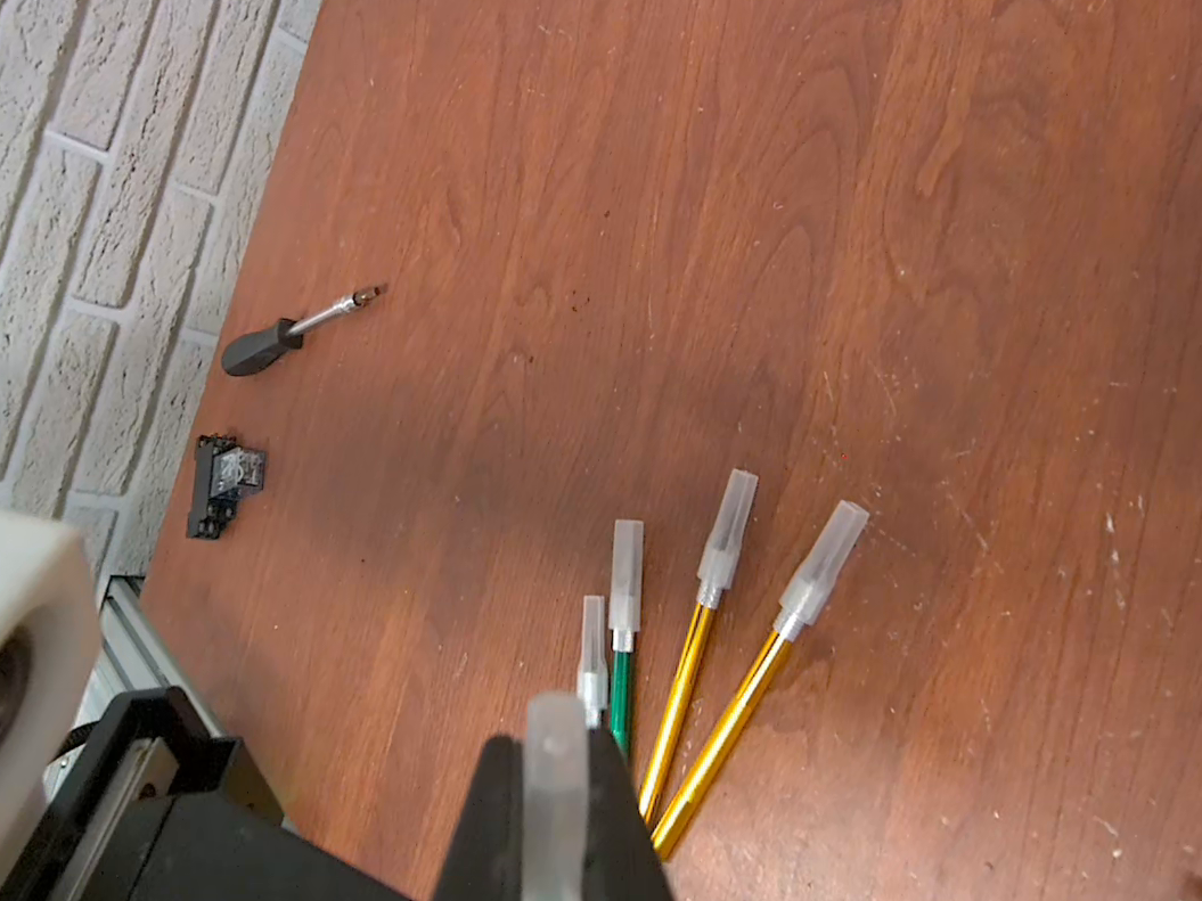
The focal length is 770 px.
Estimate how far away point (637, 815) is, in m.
0.08
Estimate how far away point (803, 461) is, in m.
0.27
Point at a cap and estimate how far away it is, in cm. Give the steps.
Position in the image: (808, 591)
Edges: (781, 636), (859, 507)
Apparent size = √((859 − 781)² + (636 − 507)²) = 151 px
Real size ≈ 4.8 cm
Depth = focal length × real size / apparent size = 770 × 4.8 / 151 = 24.5 cm
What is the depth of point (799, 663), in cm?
25.8
